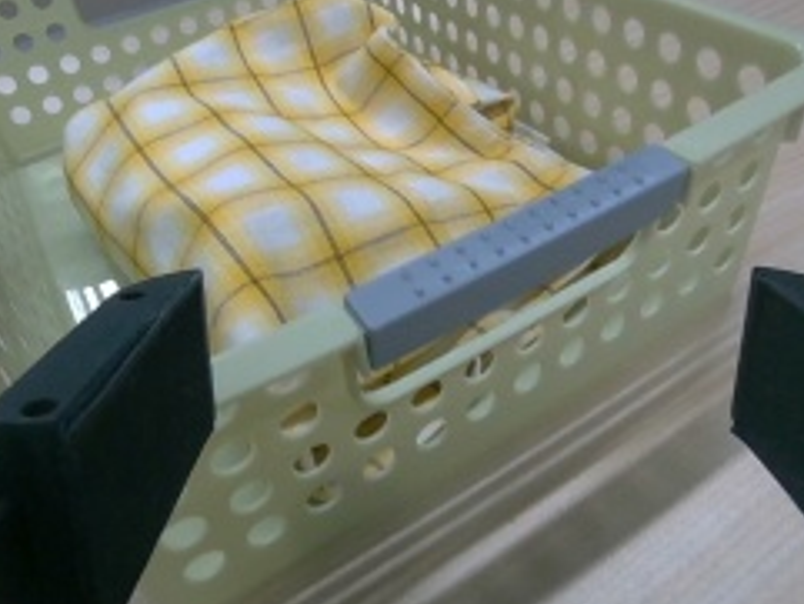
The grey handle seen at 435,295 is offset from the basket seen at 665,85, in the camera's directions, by 76 millimeters left, 62 millimeters down and 101 millimeters back.
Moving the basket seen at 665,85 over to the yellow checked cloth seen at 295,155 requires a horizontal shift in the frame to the left.
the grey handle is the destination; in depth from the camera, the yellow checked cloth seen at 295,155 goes closer
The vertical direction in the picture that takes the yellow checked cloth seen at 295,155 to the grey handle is down.
